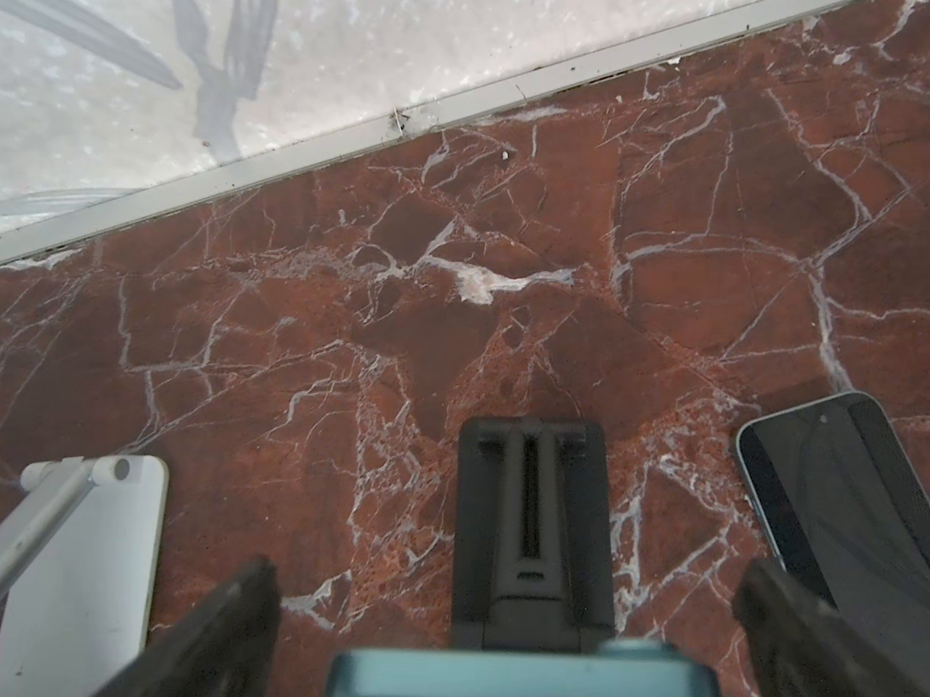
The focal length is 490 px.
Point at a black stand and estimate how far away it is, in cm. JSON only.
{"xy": [528, 510], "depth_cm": 18.4}
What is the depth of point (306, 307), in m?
0.27
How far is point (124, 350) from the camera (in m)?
0.27
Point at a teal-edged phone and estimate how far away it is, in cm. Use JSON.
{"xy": [525, 679], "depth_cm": 8.0}
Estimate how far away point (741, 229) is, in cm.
27.1
